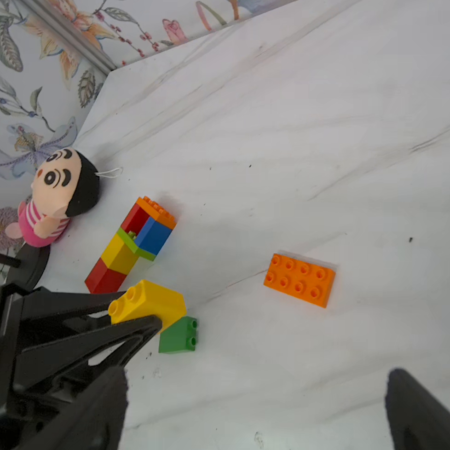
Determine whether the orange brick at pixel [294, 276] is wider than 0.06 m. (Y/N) N
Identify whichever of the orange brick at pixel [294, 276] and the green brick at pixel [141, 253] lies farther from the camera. The green brick is more distant.
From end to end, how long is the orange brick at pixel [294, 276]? Maybe 0.065 m.
